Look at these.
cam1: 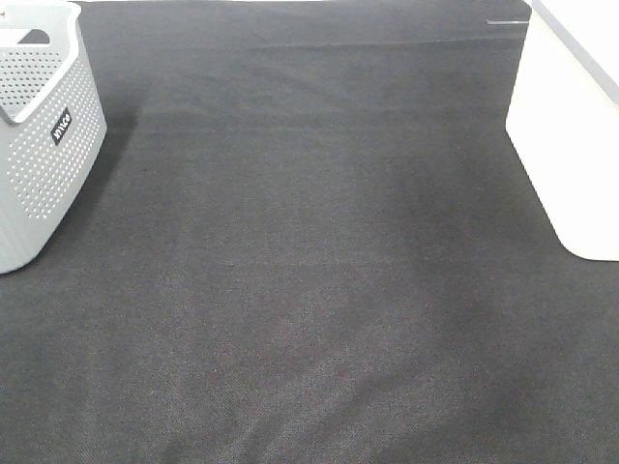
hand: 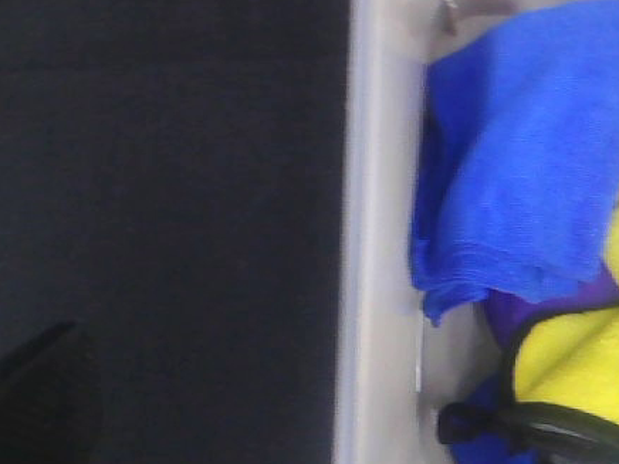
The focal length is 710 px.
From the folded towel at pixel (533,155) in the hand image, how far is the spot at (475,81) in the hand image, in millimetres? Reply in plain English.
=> The distance is about 47 millimetres.
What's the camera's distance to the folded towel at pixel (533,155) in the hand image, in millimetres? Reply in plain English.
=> Roughly 296 millimetres from the viewpoint.
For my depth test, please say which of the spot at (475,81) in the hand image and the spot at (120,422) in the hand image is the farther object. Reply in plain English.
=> Probably the spot at (120,422) in the hand image.
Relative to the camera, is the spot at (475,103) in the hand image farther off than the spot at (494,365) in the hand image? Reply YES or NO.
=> NO
